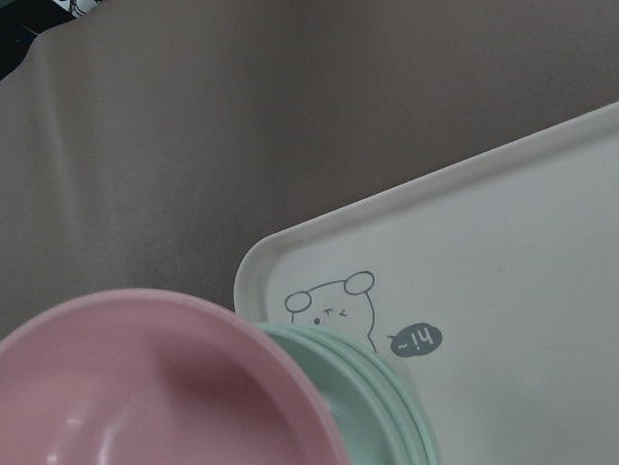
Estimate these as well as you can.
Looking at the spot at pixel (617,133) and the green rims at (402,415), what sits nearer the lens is the green rims at (402,415).
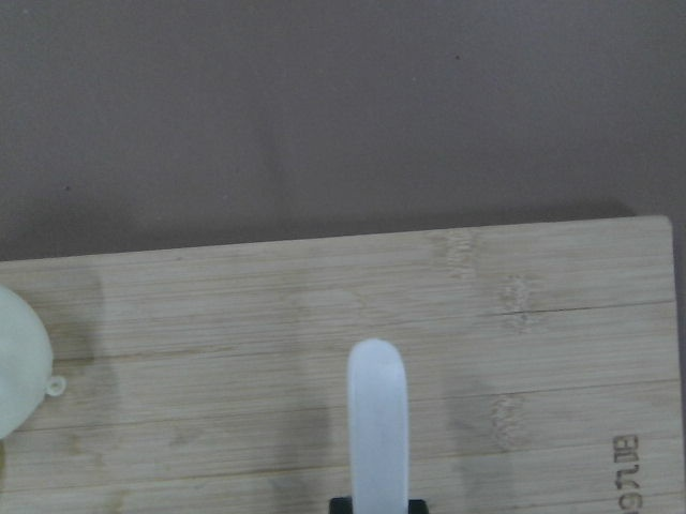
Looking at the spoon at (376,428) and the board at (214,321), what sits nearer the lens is the spoon.
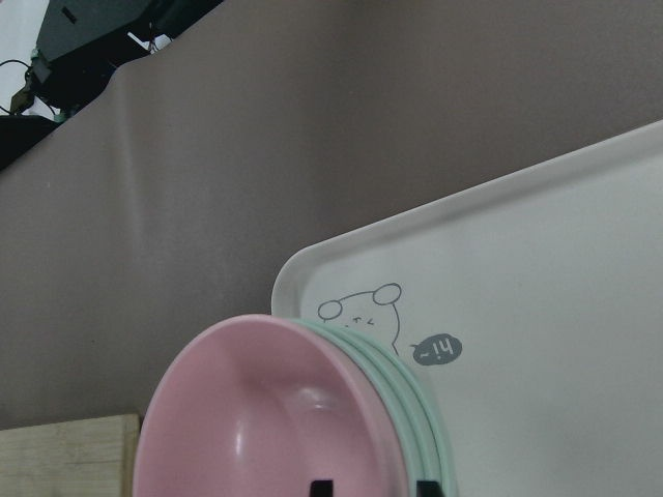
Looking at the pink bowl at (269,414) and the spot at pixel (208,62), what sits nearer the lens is the pink bowl at (269,414).
